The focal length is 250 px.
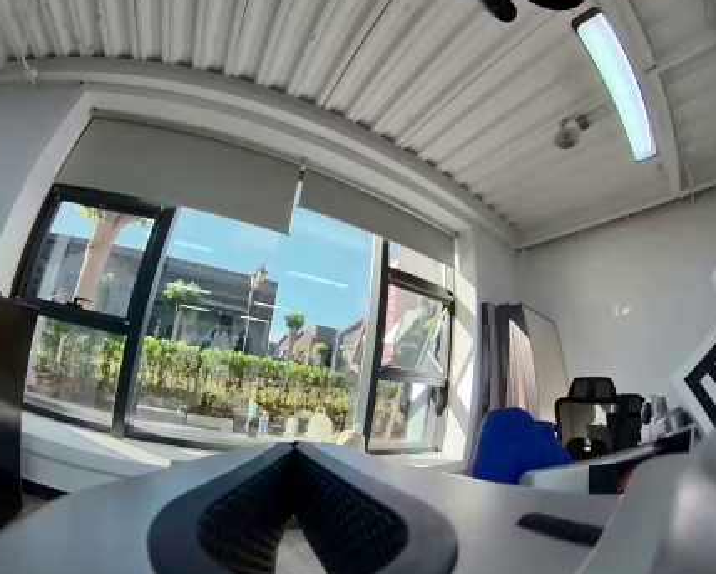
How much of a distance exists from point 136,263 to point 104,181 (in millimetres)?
629

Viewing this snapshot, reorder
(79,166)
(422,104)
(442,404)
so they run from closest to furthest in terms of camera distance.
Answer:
(79,166) < (422,104) < (442,404)

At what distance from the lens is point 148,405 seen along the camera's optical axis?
112.2cm

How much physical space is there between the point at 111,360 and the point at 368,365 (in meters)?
1.857

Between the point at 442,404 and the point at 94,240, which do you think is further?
the point at 442,404

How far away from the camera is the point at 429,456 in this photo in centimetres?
203.1

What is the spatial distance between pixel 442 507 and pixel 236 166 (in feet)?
6.667

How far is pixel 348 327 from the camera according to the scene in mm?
2134

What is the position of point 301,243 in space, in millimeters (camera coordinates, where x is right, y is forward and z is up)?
(-448, 2051, 365)

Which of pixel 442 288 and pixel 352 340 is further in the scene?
pixel 442 288

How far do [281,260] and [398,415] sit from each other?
1.774m

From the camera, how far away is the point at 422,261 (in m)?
2.605

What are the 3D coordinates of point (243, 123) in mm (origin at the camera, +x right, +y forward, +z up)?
(-745, 1558, 1207)

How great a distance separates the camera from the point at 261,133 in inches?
65.30

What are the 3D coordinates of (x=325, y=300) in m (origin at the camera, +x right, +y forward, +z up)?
(-0.261, 2.058, -0.107)

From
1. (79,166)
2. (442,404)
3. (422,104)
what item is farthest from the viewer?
(442,404)

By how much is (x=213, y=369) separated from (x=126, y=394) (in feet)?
1.921

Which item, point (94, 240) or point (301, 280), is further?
point (301, 280)

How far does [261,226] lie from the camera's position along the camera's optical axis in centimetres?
164.5

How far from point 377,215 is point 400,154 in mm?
563

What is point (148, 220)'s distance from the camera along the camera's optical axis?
130.9cm

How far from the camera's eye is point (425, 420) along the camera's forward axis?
2.424 metres

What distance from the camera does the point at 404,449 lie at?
6.642 ft
